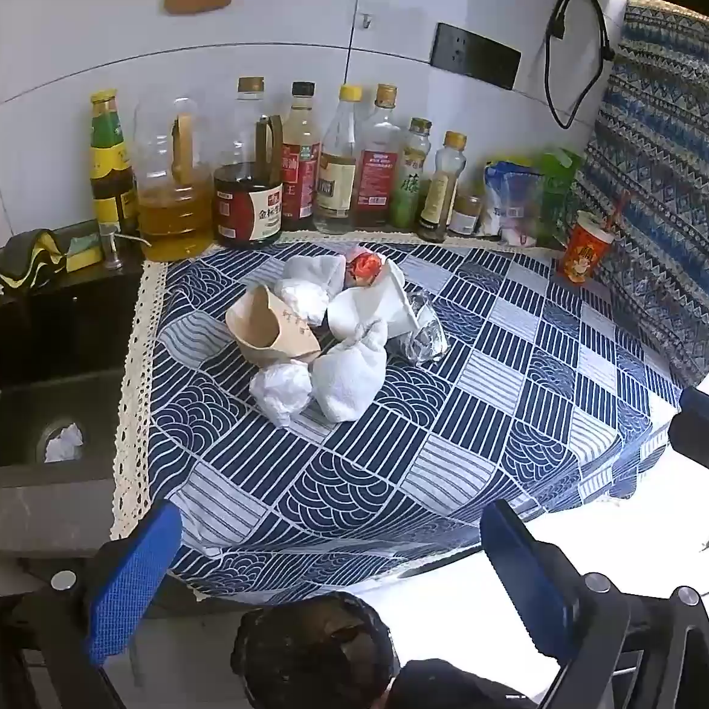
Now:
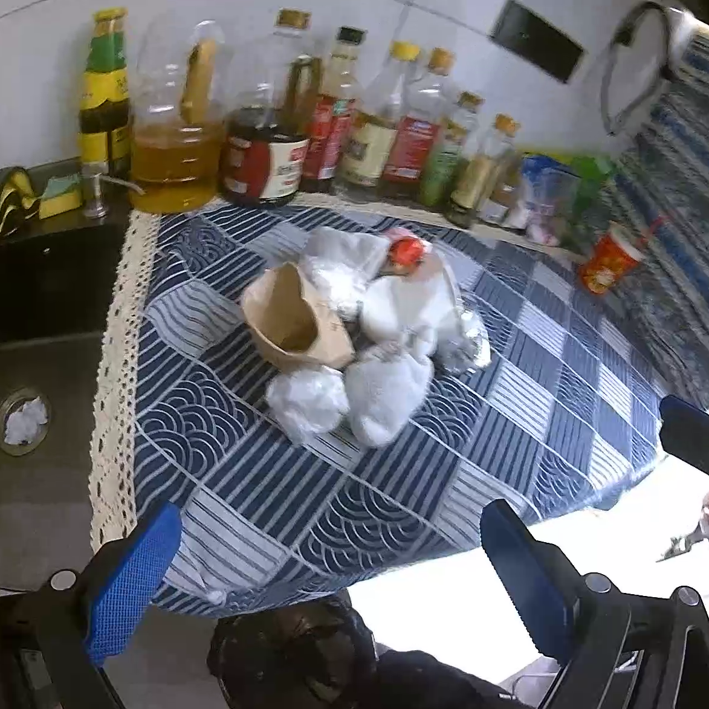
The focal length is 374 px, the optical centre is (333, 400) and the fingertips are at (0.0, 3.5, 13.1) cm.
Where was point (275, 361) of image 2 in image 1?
[256, 362]
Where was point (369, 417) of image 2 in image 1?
[332, 397]
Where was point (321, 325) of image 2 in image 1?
[285, 327]
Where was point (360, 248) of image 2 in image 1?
[322, 267]
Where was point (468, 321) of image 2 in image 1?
[422, 315]
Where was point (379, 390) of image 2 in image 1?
[338, 374]
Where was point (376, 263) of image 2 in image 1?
[339, 278]
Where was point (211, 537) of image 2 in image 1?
[207, 499]
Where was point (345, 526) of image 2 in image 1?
[318, 488]
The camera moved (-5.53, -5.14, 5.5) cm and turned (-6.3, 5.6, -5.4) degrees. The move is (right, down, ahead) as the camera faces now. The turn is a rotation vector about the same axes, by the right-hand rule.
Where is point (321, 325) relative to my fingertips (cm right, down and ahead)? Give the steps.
Match in image 1: (285, 327)
Lens distortion: small
With the camera's turn undone = (285, 327) rotated by (6.3, -5.6, 5.4) degrees = (255, 275)
Disparity in x = 255 - 321 = -66 px
Pixels from centre = 255 - 333 = -78 px
Depth = (focal length * move right - pixels from centre * move ahead) / disparity = (374 * (-5.53) - (-78) * 5.5) / (-66) = (-2068.22 - (-429)) / (-66) = -1639.22 / (-66) = 24.8 cm
Right of the camera = (x - centre x) * depth / focal length = (321 - 333) * 24.8 / 374 = -0.8 cm
Down from the camera = (y - centre y) * depth / focal length = (325 - 400) * 24.8 / 374 = -5.0 cm
Offset = (right, down, depth) - fingertips = (-0.8, -5.0, 24.8) - (0.0, 3.5, 13.1) = (-0.8, -8.5, 11.7) cm
Would closing now pinch that exact spot? no
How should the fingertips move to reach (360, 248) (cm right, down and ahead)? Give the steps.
Match in image 1: (322, 267)
Lens distortion: small
With the camera's turn undone = (322, 267) rotated by (6.3, -5.6, 5.4) degrees = (299, 215)
Disparity in x = 299 - 360 = -61 px
Pixels from centre = 299 - 333 = -34 px
Depth = (focal length * move right - pixels from centre * move ahead) / disparity = (374 * (-5.53) - (-34) * 5.5) / (-61) = (-2068.22 - (-187)) / (-61) = -1881.22 / (-61) = 30.8 cm
Right of the camera ≈ 2.4 cm
Down from the camera ≈ -13.3 cm
Offset = (right, down, depth) - fingertips = (2.4, -13.3, 30.8) - (0.0, 3.5, 13.1) = (2.4, -16.8, 17.7) cm
Would closing now pinch that exact spot? no
